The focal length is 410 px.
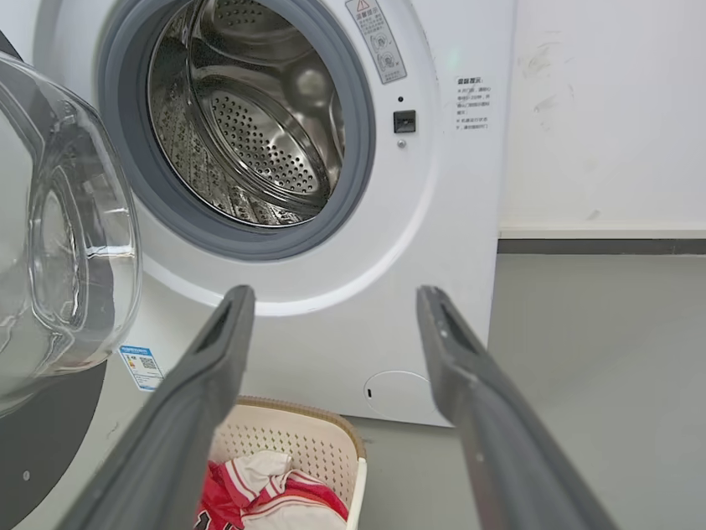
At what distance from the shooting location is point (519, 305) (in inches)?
36.94

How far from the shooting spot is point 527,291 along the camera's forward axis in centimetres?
97.9

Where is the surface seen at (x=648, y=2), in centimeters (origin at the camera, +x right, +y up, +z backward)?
(55.9, 49.8, -80.8)

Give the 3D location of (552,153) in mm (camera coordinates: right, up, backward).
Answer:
(455, 255, -985)

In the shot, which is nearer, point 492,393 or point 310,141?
point 492,393

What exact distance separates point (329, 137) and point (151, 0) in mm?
450

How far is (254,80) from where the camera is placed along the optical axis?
812 millimetres

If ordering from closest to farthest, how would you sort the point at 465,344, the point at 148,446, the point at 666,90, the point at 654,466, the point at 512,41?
the point at 148,446 < the point at 465,344 < the point at 512,41 < the point at 654,466 < the point at 666,90

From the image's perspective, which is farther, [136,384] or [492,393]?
[136,384]

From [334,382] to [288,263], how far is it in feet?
0.685

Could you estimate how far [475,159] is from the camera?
0.423 m

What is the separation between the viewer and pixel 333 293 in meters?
0.558

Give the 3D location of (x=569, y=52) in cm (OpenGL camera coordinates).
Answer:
(44.1, 43.6, -87.9)

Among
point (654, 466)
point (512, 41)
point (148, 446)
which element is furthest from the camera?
point (654, 466)

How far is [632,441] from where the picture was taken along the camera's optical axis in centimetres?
62.9

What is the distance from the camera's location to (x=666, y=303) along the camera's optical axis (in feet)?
2.914

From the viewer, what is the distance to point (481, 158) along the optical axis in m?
0.421

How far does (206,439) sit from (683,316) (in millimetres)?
1031

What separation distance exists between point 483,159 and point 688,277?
32.29 inches

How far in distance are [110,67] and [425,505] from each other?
688 millimetres

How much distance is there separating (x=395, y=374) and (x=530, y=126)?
68.3 cm

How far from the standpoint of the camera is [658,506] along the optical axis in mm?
543

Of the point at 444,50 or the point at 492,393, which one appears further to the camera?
the point at 444,50
